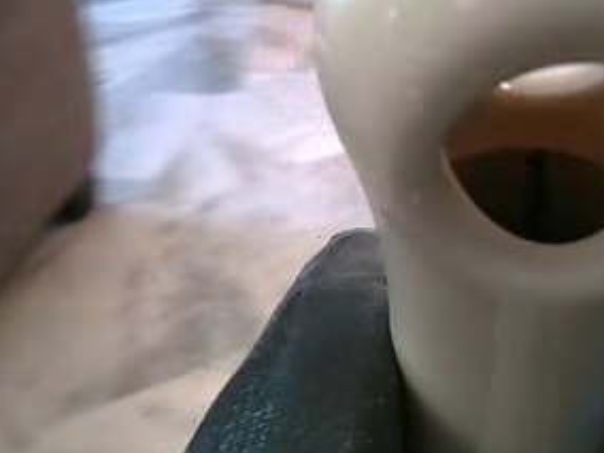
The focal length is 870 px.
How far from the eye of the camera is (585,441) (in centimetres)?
7.1

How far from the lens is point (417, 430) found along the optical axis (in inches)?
2.79

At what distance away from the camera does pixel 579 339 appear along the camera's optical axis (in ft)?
0.20

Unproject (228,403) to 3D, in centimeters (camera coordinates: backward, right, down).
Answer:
(-7.6, -0.6, 1.5)

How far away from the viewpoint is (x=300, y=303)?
0.272ft

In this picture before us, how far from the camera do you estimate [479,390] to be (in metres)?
0.06

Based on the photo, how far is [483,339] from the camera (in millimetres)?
61

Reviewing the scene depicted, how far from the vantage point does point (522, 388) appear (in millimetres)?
62

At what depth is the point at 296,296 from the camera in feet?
0.29

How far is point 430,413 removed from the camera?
68 mm
